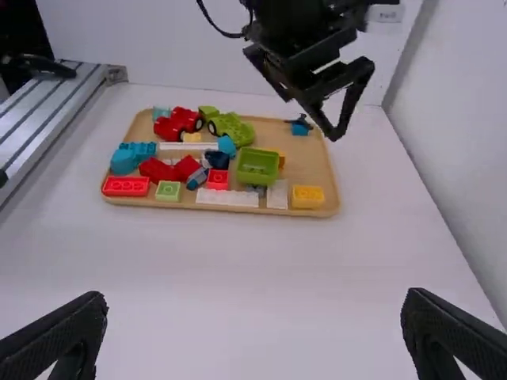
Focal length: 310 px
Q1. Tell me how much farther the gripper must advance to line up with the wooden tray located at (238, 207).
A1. 34.6 centimetres

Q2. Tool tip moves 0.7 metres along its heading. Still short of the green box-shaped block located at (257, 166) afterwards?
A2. no

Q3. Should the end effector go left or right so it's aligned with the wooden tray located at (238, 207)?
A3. left

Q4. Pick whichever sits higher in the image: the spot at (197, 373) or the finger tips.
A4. the finger tips

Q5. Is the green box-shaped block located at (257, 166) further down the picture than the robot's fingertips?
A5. no

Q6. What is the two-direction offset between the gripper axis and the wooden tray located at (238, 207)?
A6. 2.6 centimetres left, 15.3 centimetres down

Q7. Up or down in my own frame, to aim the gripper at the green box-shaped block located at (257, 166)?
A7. down

